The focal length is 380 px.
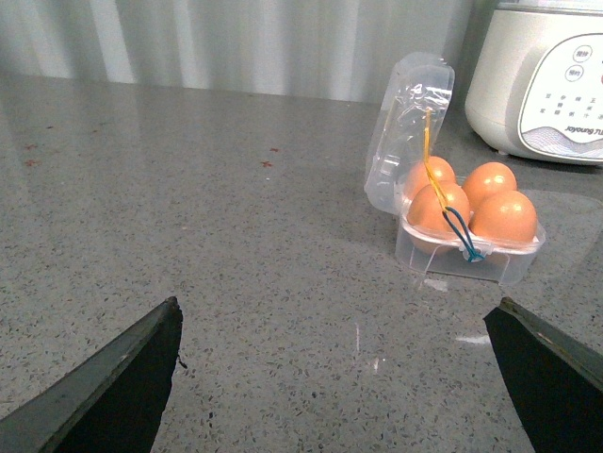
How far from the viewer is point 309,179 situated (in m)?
0.405

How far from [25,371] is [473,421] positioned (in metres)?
0.227

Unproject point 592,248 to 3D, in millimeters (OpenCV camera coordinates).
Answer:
(250, 14, 320)

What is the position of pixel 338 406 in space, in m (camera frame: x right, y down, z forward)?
(0.019, 0.086, 0.185)

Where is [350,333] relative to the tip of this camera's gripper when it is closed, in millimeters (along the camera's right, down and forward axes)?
(20, 39, 123)

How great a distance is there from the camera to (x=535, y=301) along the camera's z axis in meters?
0.259

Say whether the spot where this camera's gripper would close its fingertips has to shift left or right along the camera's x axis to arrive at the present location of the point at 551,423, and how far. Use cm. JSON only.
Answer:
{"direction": "right", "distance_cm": 4.5}

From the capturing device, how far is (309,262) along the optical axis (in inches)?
11.08

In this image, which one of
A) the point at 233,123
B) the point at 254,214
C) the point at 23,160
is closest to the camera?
the point at 254,214

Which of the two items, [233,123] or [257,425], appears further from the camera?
[233,123]

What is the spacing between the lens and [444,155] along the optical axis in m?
0.493

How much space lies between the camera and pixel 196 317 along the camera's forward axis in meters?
0.229

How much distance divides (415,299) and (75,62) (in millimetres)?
816

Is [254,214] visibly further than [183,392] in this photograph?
Yes

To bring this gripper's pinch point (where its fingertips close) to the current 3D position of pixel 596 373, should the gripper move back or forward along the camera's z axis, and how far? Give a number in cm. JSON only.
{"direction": "back", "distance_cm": 3.1}

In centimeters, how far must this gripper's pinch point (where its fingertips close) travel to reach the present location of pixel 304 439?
10.1

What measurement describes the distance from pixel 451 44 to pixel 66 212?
66.2 centimetres

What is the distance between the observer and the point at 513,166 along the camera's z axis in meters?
0.474

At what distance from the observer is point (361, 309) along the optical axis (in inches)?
9.57

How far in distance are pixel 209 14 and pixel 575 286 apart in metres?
0.698

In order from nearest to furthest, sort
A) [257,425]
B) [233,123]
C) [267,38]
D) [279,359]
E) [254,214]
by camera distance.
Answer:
[257,425] → [279,359] → [254,214] → [233,123] → [267,38]

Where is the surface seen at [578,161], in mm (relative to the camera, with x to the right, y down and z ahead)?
(336, -85, 452)

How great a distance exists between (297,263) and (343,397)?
0.111 m

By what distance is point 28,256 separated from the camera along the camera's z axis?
0.886ft

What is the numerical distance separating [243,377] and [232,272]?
88 millimetres

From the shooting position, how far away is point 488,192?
0.951ft
